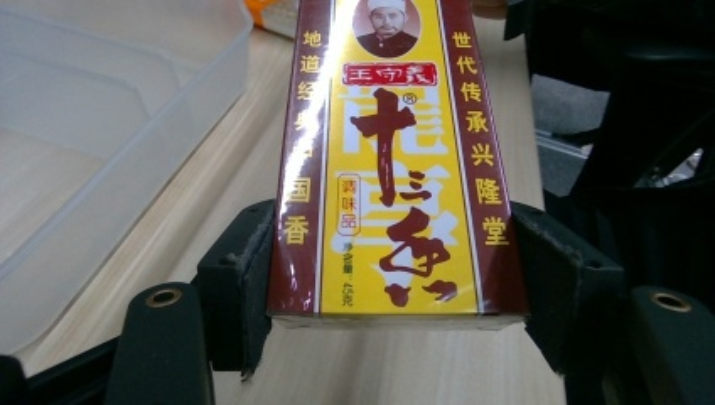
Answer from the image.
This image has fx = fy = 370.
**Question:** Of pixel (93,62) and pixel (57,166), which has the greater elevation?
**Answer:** pixel (93,62)

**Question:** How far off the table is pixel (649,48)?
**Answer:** around 6.6 centimetres

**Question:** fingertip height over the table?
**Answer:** around 7.8 centimetres

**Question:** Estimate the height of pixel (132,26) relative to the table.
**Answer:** around 0.0 centimetres

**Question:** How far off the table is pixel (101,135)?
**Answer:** around 2.4 centimetres

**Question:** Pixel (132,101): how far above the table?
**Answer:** around 5.5 centimetres

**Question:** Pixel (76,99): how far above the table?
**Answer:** around 4.7 centimetres

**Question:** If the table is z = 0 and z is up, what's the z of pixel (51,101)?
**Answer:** around 4.0 centimetres

